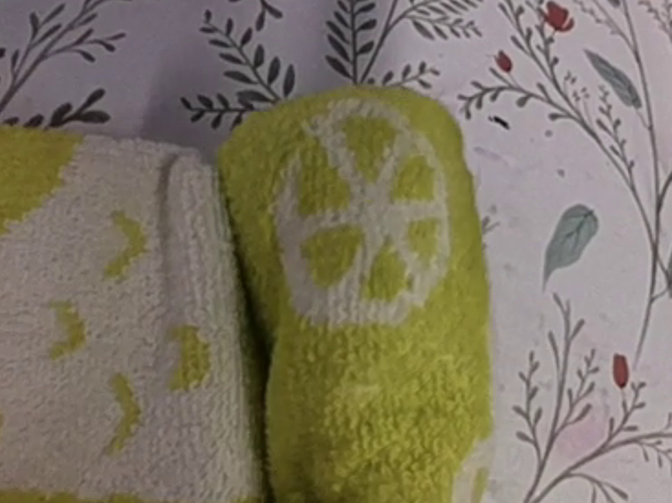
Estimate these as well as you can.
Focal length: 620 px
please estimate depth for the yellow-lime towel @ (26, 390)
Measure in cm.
8.5cm
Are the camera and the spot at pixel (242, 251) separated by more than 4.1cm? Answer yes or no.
yes
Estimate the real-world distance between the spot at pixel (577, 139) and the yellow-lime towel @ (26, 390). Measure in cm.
14.2cm
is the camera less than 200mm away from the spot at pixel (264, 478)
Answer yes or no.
yes
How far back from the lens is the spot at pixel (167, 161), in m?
0.104m
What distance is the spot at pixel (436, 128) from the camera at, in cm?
9.1cm
